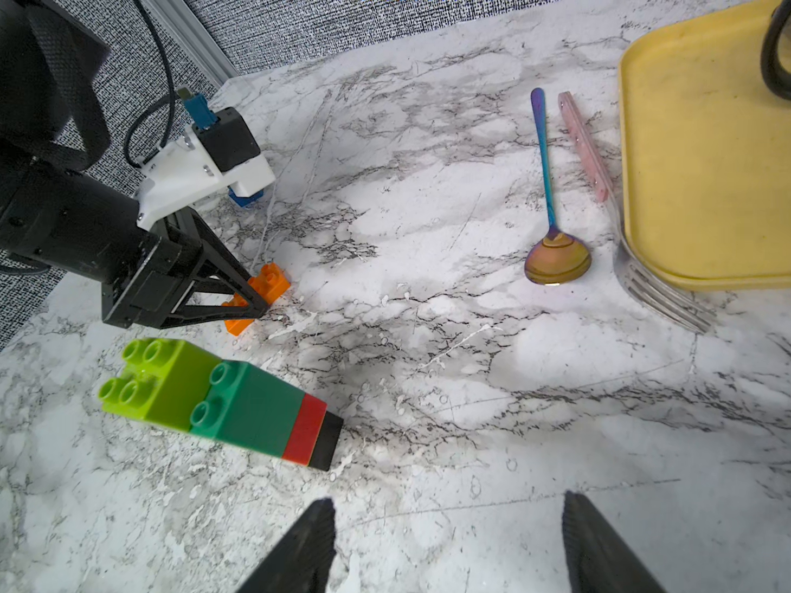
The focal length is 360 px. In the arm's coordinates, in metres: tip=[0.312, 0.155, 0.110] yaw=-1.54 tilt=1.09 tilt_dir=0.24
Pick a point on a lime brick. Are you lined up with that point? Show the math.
Lime brick: pixel (160, 387)
Going straight down, the gripper lands at: (523, 547)
Offset right in the image: about -0.118 m
Offset up in the image: about 0.047 m
Image right, in the arm's axes = (cos(yaw), sin(yaw)) = (cos(-1.54), sin(-1.54)) = (0.031, -1.000)
Image up, in the arm's axes = (-sin(yaw), cos(yaw)) = (1.000, 0.031)
Move = offset right * image right + offset up * image up = -0.118 * (0.031, -1.000) + 0.047 * (1.000, 0.031) = (0.043, 0.119) m
Goal = tip + move = (0.312, 0.155) + (0.043, 0.119) = (0.355, 0.274) m
Distance to move = sqrt(0.043^2 + 0.119^2) = 0.127 m
Lined up (within 0.02 m)? 0.127 >= 0.02, so no
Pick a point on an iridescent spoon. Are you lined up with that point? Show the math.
Iridescent spoon: pixel (557, 263)
Going straight down, the gripper lands at: (523, 547)
Offset right in the image: about 0.039 m
Offset up in the image: about 0.137 m
Image right, in the arm's axes = (cos(yaw), sin(yaw)) = (cos(-1.54), sin(-1.54)) = (0.031, -1.000)
Image up, in the arm's axes = (-sin(yaw), cos(yaw)) = (1.000, 0.031)
Move = offset right * image right + offset up * image up = 0.039 * (0.031, -1.000) + 0.137 * (1.000, 0.031) = (0.138, -0.035) m
Goal = tip + move = (0.312, 0.155) + (0.138, -0.035) = (0.450, 0.120) m
Distance to move = sqrt(0.138^2 + (-0.035)^2) = 0.142 m
Lined up (within 0.02 m)? 0.142 >= 0.02, so no
